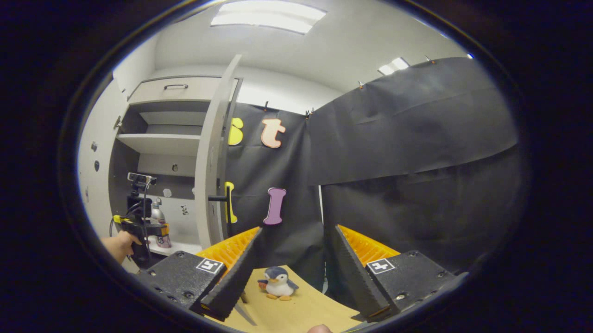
Find the depth of the spot at pixel (x=277, y=108). Report lengths in cm. Answer in JSON.
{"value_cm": 118.7}
Order the spot at pixel (x=173, y=155) and the spot at pixel (x=270, y=144) by distance to the camera: which is closest? Answer in JSON.
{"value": "spot at pixel (x=173, y=155)"}
Guess how far the spot at pixel (x=296, y=67) is from the lens. Report lengths in cm. Answer in JSON.
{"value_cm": 141.1}
